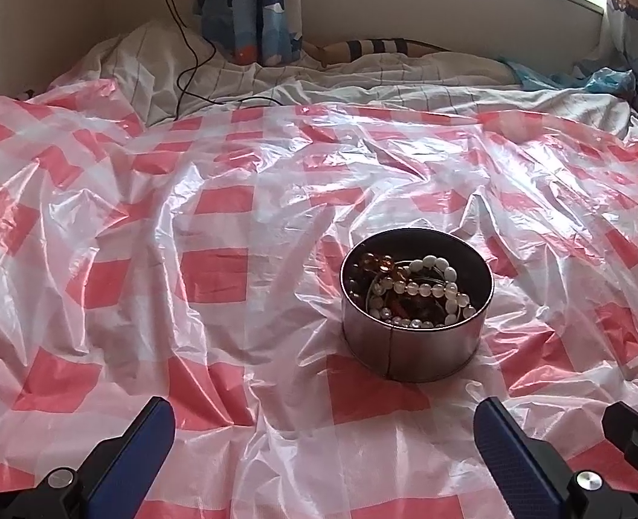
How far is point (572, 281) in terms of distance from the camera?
25.7cm

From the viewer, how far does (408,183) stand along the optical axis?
0.420m

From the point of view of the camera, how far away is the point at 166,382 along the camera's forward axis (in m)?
0.209

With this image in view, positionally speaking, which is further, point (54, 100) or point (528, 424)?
point (54, 100)

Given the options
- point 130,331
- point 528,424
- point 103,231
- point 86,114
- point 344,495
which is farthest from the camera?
point 86,114

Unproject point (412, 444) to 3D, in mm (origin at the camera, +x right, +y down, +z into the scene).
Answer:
(49, 95, 172)

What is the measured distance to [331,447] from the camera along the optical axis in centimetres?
17.3

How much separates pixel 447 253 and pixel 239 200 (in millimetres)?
207

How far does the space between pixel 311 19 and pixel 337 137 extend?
2.160 feet

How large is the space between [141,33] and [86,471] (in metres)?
0.909

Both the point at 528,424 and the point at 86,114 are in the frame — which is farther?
the point at 86,114

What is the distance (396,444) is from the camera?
0.566 ft

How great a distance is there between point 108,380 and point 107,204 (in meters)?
0.215

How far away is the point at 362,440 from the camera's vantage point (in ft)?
0.579

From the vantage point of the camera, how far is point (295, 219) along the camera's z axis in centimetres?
33.7

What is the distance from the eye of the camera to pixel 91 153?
0.387 m

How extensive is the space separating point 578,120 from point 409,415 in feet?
2.782

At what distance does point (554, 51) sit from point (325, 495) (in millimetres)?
1481

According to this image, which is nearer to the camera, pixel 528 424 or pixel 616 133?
pixel 528 424

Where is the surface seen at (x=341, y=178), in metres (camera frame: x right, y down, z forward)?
(0.026, -0.093, 0.420)

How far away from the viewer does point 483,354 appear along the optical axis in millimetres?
222

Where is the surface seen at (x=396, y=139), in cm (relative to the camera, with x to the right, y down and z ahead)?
(11.5, -18.3, 53.8)

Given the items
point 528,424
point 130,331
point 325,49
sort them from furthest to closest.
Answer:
point 325,49
point 130,331
point 528,424
